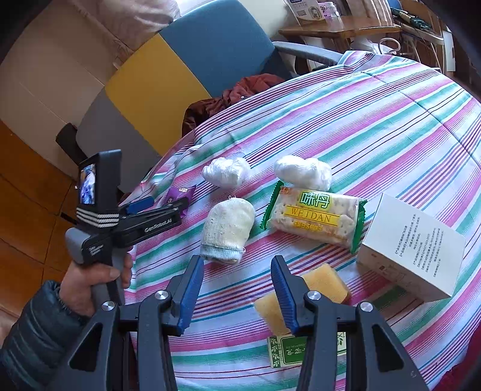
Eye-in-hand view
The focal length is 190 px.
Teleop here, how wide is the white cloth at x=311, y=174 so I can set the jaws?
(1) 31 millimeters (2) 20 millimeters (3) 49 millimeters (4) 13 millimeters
(1)
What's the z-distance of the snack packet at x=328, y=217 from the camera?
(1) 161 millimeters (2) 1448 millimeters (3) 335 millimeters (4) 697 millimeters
(1)
